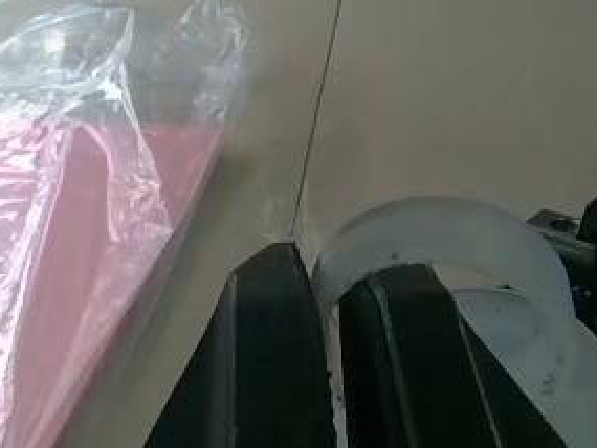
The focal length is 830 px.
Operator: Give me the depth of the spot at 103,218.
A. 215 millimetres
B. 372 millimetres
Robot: B
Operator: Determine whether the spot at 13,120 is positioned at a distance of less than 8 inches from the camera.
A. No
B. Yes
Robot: A
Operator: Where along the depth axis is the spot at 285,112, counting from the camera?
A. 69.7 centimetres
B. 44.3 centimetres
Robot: B
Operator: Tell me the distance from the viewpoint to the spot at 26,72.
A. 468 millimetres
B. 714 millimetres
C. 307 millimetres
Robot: A
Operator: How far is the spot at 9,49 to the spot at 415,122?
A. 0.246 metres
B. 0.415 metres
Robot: A
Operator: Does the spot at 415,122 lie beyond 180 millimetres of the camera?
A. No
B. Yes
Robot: B
